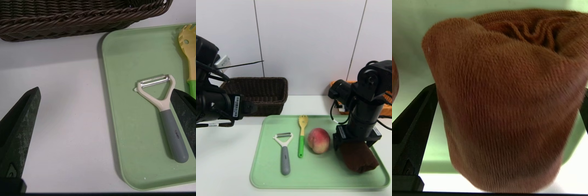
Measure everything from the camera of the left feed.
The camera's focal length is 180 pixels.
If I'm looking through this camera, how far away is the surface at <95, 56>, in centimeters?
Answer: The range from the camera to the surface at <95, 56> is 31.4 cm.
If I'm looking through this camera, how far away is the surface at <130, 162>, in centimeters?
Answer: The range from the camera to the surface at <130, 162> is 28.3 cm.
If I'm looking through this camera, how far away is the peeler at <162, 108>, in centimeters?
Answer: The range from the camera to the peeler at <162, 108> is 28.9 cm.
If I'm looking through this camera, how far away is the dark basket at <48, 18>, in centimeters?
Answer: The range from the camera to the dark basket at <48, 18> is 21.5 cm.
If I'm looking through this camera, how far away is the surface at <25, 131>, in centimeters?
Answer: The range from the camera to the surface at <25, 131> is 9.2 cm.
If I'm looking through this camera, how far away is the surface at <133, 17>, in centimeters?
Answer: The range from the camera to the surface at <133, 17> is 22.8 cm.
